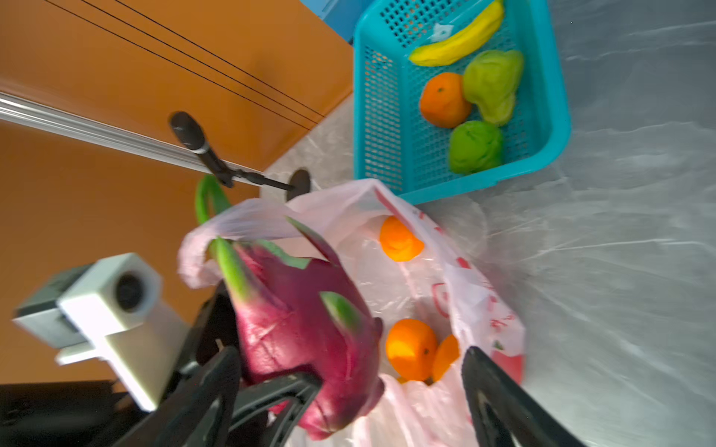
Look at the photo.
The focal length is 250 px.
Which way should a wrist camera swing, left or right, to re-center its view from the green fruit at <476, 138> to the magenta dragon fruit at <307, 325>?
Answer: left
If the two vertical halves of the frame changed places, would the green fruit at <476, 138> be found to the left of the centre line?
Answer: yes
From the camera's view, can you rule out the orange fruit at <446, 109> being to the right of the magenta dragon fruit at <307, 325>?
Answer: no
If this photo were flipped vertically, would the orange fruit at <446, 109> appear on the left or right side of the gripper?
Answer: right
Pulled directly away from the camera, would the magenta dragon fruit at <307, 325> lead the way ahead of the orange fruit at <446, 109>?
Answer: no
